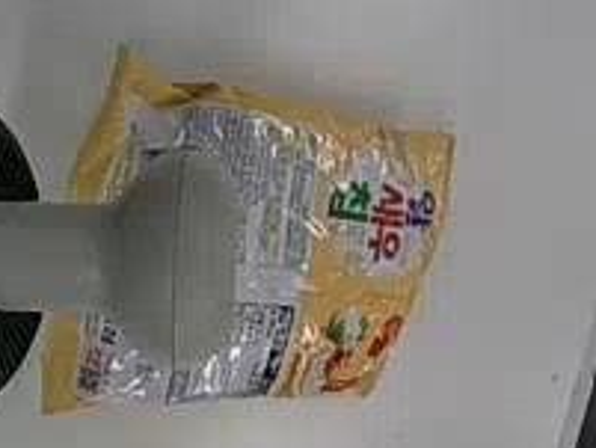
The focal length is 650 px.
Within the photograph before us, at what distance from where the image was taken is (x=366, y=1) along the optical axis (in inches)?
16.43

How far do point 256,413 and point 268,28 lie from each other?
24.3cm

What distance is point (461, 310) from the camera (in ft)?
1.69

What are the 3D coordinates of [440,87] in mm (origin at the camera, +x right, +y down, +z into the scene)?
(98, -95, 464)

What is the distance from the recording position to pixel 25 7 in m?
0.31

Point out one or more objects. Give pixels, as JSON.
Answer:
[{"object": "scanner", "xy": [176, 256]}]

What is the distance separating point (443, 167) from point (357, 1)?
117mm

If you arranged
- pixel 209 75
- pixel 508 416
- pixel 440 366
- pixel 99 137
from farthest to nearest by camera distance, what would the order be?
pixel 508 416
pixel 440 366
pixel 209 75
pixel 99 137

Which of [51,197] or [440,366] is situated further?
[440,366]

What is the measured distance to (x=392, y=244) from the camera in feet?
1.25

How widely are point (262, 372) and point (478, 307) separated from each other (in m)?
0.24

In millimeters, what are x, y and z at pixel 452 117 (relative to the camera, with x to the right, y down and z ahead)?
(109, -76, 475)

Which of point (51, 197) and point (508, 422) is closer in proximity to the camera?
point (51, 197)

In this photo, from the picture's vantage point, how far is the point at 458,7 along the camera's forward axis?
460mm

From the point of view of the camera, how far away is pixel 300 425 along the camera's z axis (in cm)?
44.2

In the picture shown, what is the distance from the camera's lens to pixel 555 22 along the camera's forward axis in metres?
0.52

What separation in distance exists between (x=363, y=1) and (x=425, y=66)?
0.07 metres

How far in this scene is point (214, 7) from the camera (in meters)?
0.36
